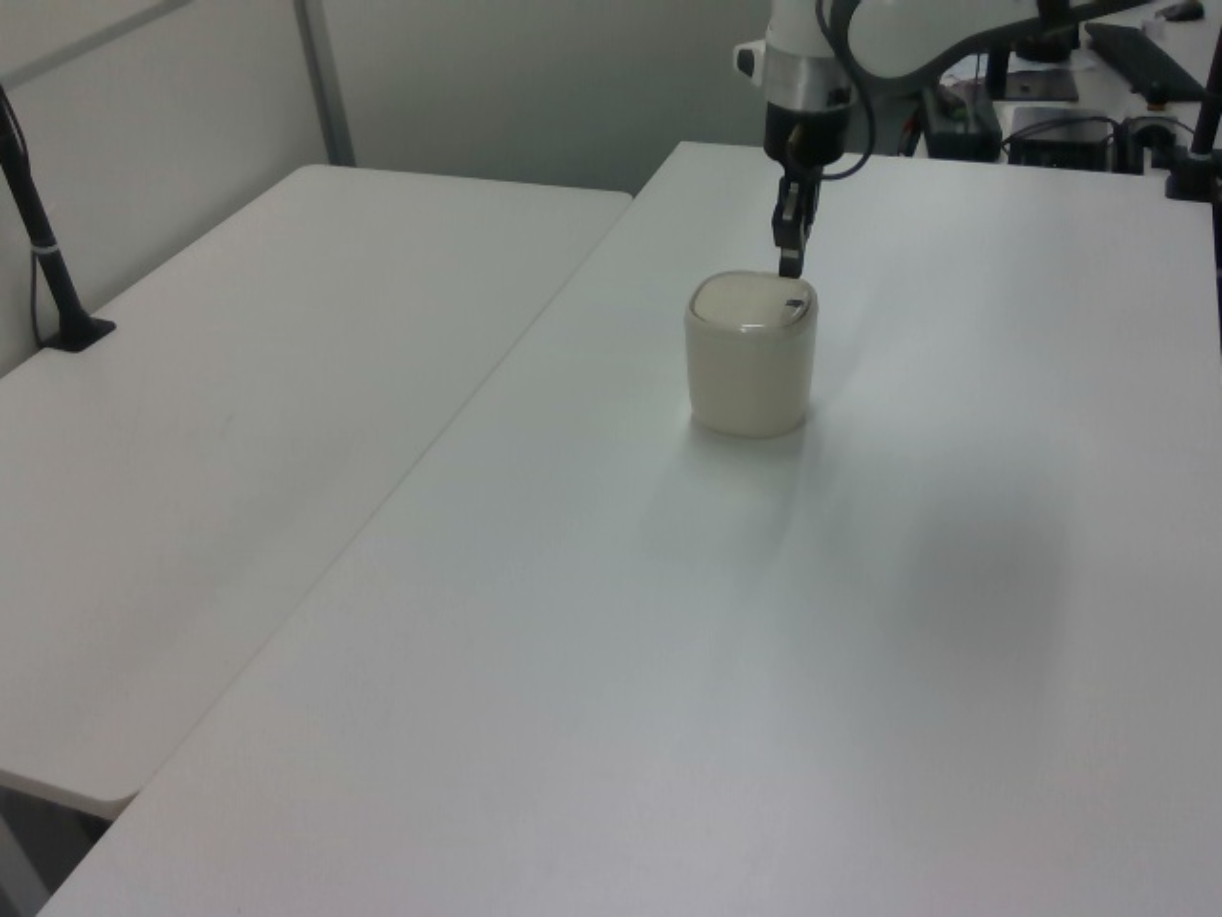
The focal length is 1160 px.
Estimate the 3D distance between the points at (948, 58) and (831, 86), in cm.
14.8
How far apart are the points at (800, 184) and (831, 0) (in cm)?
16.5
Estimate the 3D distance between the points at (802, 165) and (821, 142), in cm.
2.6
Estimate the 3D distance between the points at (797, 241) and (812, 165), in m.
0.075
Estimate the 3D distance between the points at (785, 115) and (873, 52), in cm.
17.1
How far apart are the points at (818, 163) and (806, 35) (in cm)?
11.7
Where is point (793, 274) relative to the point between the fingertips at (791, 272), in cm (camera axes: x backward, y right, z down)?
1.5, 0.0, 0.4
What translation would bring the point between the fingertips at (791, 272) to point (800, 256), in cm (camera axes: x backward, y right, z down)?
2.2, 0.6, -1.1
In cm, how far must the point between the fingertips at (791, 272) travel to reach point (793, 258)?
2.8
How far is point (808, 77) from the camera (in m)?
0.997
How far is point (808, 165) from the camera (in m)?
1.053
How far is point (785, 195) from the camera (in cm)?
107.1
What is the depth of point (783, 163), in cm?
105.9
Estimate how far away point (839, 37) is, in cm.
89.4
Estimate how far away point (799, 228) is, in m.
1.068
